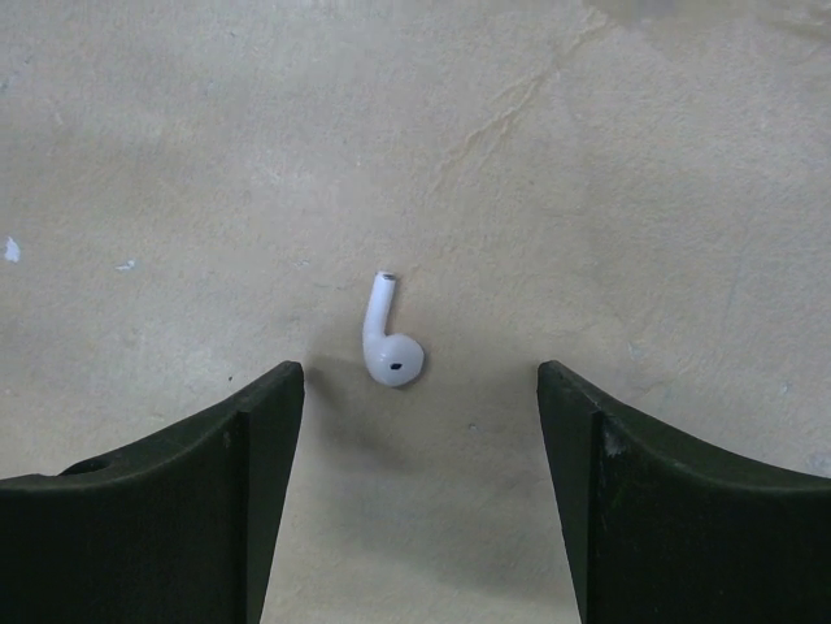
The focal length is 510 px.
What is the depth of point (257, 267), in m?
0.15
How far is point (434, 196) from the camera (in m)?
0.14
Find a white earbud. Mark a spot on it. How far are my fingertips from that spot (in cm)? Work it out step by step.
Where the fingertips would meet: pixel (420, 373), depth ≈ 15.0 cm
White earbud: pixel (394, 358), depth ≈ 14.8 cm
Ahead = object depth − fingertip depth = 14.8 − 15.0 = -0.2 cm
Right of the fingertips ≈ -0.8 cm
Down from the fingertips ≈ -0.4 cm
Straight-line distance = √(ahead² + right² + down²) = √((-0.2)² + (-0.8)² + (-0.4)²) = 0.9 cm
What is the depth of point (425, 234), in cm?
14.7
